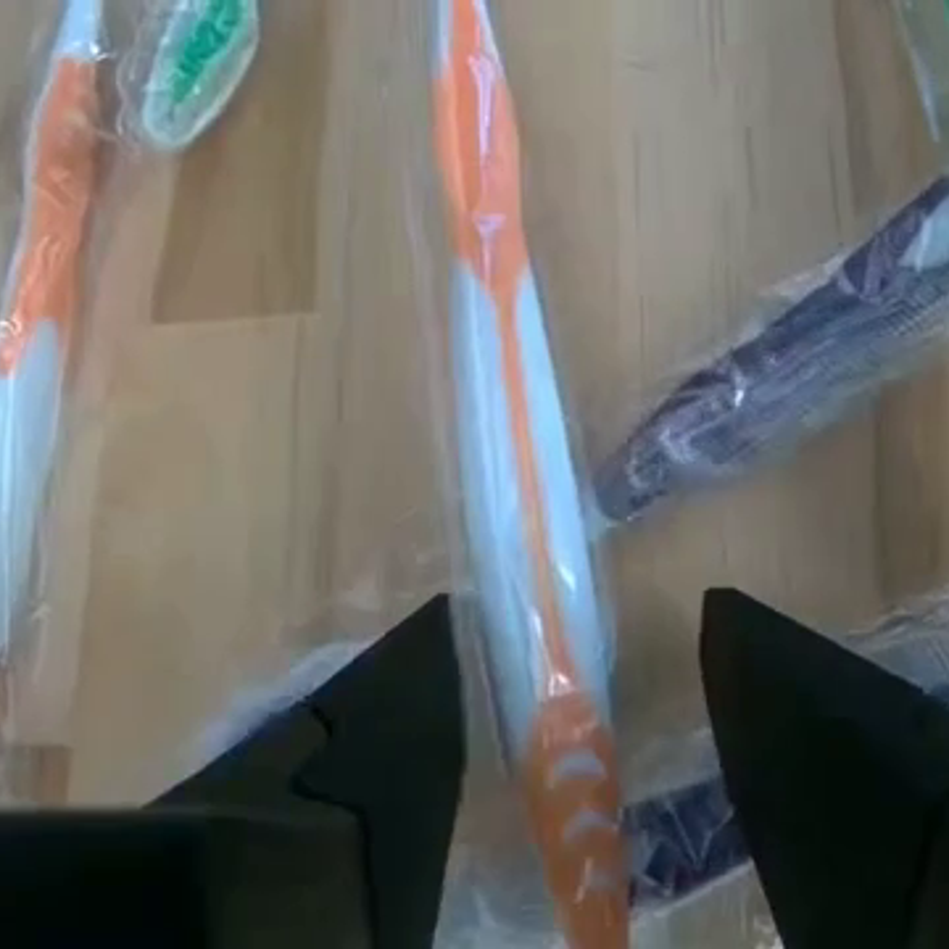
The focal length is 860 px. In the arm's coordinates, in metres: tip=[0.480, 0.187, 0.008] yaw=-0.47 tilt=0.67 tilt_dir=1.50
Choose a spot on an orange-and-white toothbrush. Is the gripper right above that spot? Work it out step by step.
Orange-and-white toothbrush: pixel (520, 502)
Spot straight below the gripper: (601, 618)
Error right in the picture ≈ -0.005 m
Error up in the picture ≈ 0.012 m
Picture right, in the arm's axes = (cos(yaw), sin(yaw)) = (cos(-0.47), sin(-0.47)) = (0.892, -0.453)
Picture up, in the arm's axes = (-sin(yaw), cos(yaw)) = (0.453, 0.892)
Move = error right × picture right + error up × picture up = -0.005 × (0.892, -0.453) + 0.012 × (0.453, 0.892) = (0.001, 0.013) m
New position = tip + move = (0.480, 0.187) + (0.001, 0.013) = (0.481, 0.200) m
Length of the move = √(0.001² + 0.013²) = 0.013 m
Lined up (within 0.02 m)? 0.013 < 0.02, so yes
